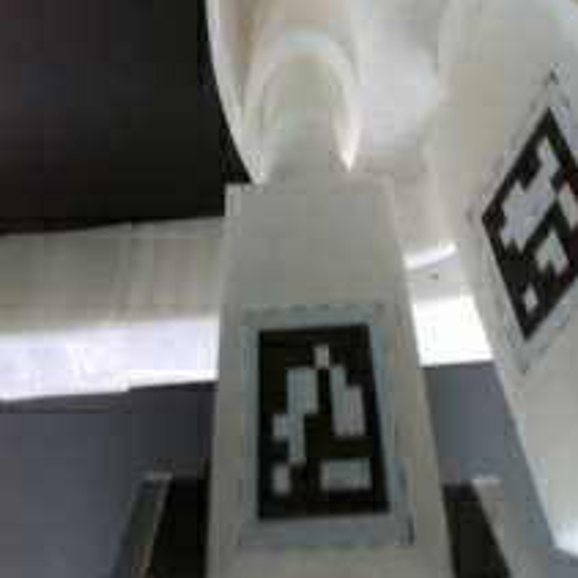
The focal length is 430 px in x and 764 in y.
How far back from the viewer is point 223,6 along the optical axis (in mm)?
112

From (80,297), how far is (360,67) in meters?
0.11

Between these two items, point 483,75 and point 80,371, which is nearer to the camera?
point 483,75

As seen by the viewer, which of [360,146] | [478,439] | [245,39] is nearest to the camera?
[245,39]

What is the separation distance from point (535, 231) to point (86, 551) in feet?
0.96

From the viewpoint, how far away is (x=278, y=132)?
0.305ft

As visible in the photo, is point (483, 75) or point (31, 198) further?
point (31, 198)

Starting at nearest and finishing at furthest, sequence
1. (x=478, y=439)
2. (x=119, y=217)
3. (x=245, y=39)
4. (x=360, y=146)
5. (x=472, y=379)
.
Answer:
1. (x=245, y=39)
2. (x=360, y=146)
3. (x=119, y=217)
4. (x=472, y=379)
5. (x=478, y=439)

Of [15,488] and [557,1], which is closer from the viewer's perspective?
[557,1]

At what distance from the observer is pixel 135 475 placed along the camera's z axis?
0.25 m

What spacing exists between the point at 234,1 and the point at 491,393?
0.567 ft

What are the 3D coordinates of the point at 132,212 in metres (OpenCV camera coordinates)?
(-0.061, -0.017, 0.171)

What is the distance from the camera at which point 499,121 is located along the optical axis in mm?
102

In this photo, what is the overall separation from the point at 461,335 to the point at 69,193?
150 millimetres

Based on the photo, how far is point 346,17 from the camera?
0.13 metres

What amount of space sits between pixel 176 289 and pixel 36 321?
50mm

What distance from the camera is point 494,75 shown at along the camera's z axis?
0.10 m

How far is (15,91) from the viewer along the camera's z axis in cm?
14.9

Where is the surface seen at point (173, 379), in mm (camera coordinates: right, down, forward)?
(-44, 19, 164)

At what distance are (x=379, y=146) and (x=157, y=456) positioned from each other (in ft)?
0.53

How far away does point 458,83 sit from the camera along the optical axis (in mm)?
114

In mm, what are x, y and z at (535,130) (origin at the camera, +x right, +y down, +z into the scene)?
(54, -19, 94)

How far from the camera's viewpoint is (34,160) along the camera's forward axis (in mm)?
160
